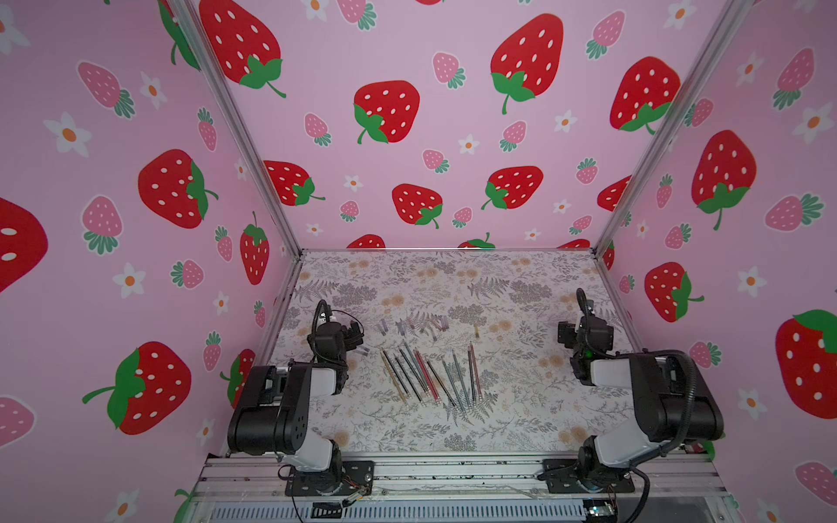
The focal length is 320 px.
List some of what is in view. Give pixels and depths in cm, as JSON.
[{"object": "dark blue striped pencil", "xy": [395, 357], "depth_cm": 95.8}, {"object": "red striped pencil", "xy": [434, 390], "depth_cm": 89.0}, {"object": "yellow pencil", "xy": [386, 361], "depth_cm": 94.9}, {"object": "blue pencil with clear cap", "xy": [423, 379], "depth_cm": 91.0}]
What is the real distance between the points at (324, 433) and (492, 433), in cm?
43.4
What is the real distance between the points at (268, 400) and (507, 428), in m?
0.59
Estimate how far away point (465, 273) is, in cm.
117.4
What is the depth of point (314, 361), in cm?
74.5
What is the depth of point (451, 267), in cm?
118.7
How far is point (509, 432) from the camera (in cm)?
82.4
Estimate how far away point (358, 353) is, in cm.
96.5
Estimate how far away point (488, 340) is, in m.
0.99
